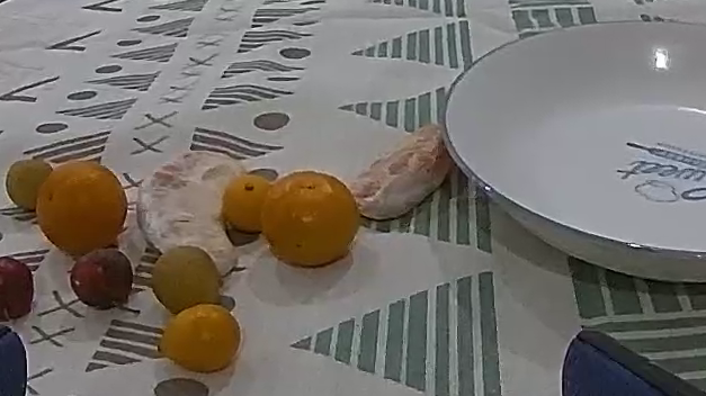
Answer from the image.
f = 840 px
(1) Measure the width of the small orange @ (202,336) from the image.
A) 5.1 cm B) 2.9 cm
Solution: B
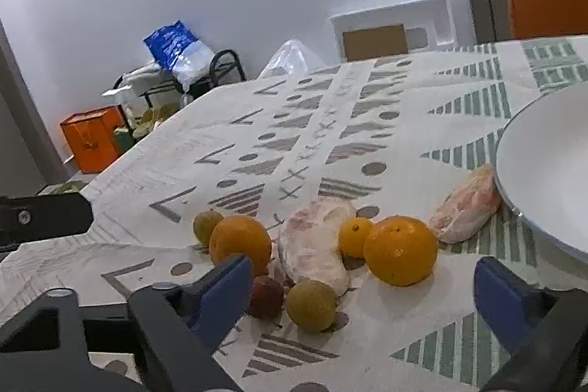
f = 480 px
(2) Measure the width of the green fruit @ (309,304) from the image.
A) 1.3 cm B) 0.6 cm C) 2.8 cm
Solution: C
